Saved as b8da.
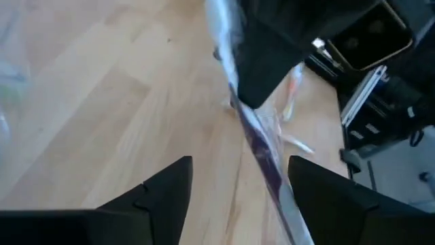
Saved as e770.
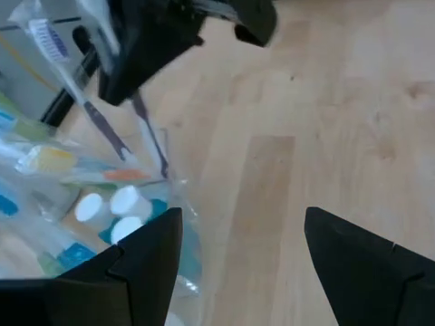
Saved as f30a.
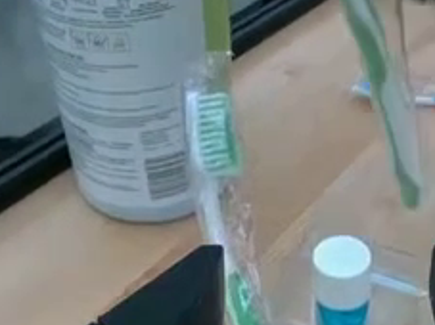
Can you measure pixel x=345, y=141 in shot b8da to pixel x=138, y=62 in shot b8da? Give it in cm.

~41.4 cm

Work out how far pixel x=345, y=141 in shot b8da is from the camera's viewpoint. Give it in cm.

Looks like 44.8 cm.

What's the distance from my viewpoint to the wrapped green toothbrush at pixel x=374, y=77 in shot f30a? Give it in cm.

Its depth is about 20.2 cm.

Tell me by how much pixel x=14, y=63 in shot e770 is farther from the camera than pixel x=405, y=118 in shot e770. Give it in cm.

It's 230.5 cm deeper.

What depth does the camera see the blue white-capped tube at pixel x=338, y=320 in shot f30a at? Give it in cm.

The blue white-capped tube at pixel x=338, y=320 in shot f30a sits about 24.4 cm away.

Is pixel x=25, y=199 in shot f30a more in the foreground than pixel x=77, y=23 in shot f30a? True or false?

false

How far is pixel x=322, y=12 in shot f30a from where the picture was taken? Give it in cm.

Roughly 61.5 cm from the viewpoint.

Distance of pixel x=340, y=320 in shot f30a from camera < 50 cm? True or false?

true

